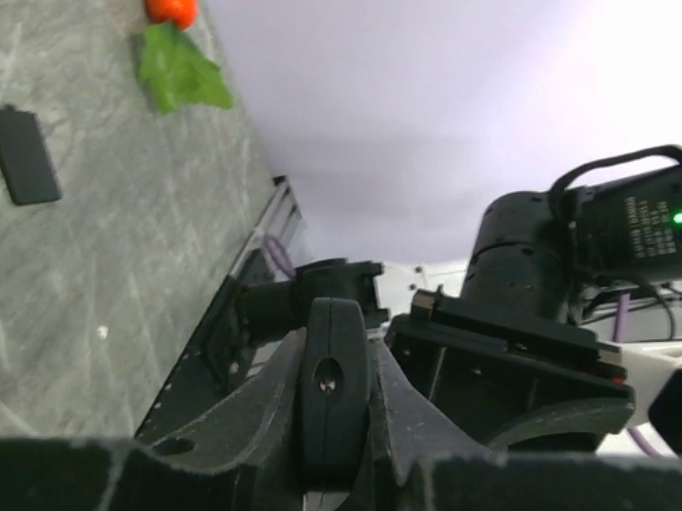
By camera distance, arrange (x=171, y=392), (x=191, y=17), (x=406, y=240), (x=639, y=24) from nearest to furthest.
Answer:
(x=171, y=392) < (x=191, y=17) < (x=639, y=24) < (x=406, y=240)

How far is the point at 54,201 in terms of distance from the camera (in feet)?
1.186

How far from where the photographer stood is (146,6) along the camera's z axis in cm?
52.9

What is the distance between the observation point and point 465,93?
715 mm

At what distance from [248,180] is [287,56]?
0.570 feet

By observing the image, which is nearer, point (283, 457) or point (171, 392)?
point (283, 457)

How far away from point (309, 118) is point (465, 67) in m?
0.216

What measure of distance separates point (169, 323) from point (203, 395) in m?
0.074

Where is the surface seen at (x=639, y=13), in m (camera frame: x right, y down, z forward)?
(0.358, -0.291, 0.644)

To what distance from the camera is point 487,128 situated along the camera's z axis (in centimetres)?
73.6

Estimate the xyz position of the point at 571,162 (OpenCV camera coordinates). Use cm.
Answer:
(32.2, -12.9, 74.8)

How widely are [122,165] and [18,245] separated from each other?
134 mm

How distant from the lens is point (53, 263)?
0.351 m

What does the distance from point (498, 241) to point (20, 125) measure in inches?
11.52

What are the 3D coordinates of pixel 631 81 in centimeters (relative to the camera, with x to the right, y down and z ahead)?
(37.2, -22.4, 68.5)

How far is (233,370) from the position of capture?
530mm

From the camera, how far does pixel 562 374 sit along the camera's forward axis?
0.684ft

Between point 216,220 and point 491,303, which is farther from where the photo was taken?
point 216,220

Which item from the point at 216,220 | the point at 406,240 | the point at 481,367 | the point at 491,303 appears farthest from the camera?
the point at 406,240

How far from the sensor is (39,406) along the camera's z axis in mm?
316

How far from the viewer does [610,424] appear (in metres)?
0.206

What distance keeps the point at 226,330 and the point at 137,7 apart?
0.310 metres
